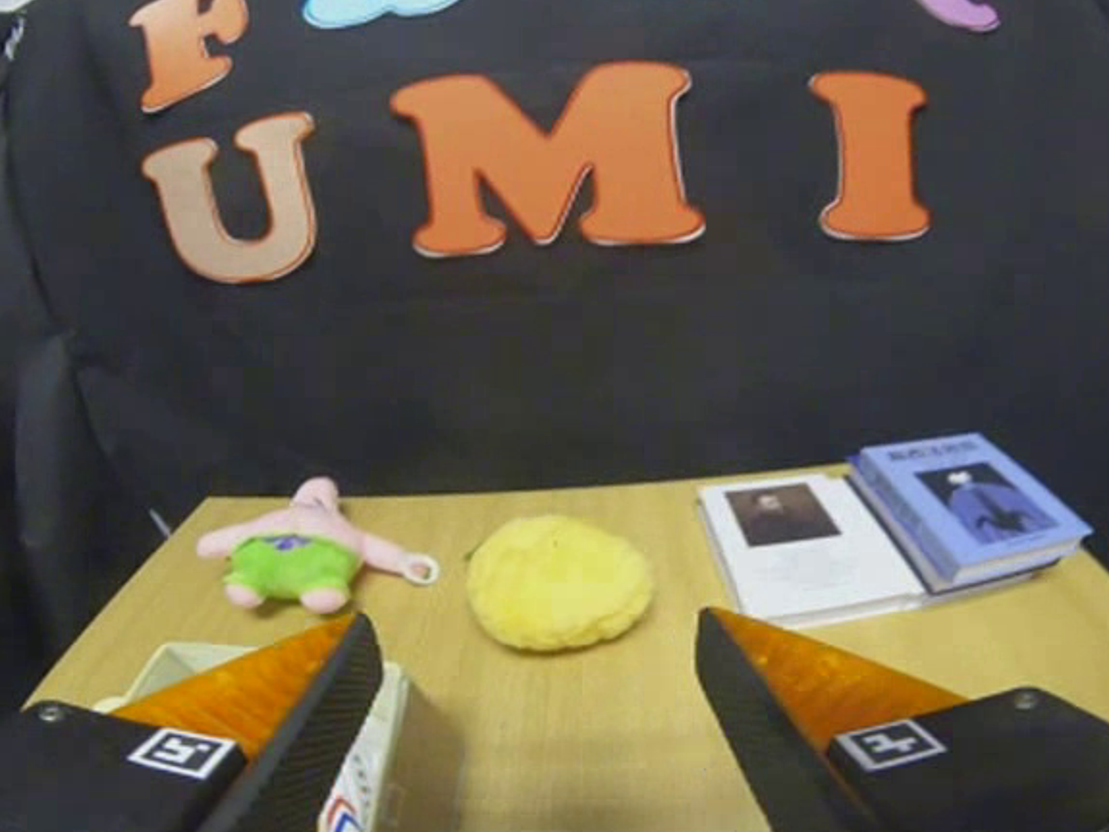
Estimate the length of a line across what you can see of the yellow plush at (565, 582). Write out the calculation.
Actual span ≈ 15.5 cm
Opposite edges: (467, 582), (652, 582)
Span in pixels = 652 − 467 = 185 px
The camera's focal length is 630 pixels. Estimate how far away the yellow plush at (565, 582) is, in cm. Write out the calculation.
Distance = focal length × actual span / span in pixels = 630 × 15.5 / 185 = 52.8 cm
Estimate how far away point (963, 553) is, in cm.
45.5
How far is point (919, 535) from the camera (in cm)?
52.3
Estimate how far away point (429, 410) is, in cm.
87.6
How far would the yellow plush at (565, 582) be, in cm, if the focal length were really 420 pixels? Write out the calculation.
Distance = focal length × actual span / span in pixels = 420 × 15.5 / 185 = 35.2 cm
